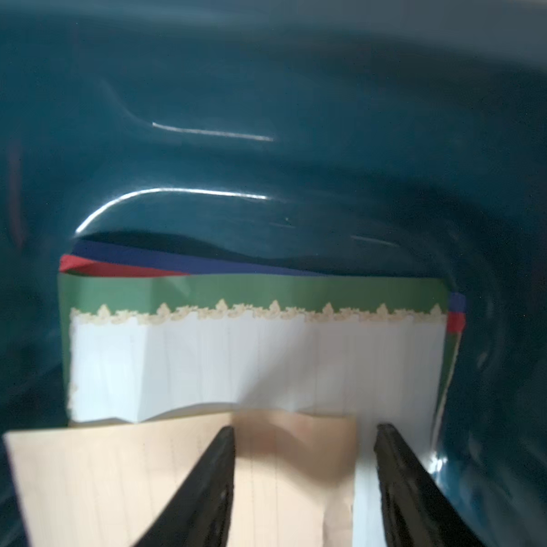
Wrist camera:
Seen from the wrist camera, the stationery paper sheet near 97,479 sits off the gripper axis vertically, at 0.6in down.
From the viewpoint of this photo, the stationery paper sheet near 97,479 is 4.0in away.
The stationery paper sheet near 97,479 is positioned to the gripper's left.
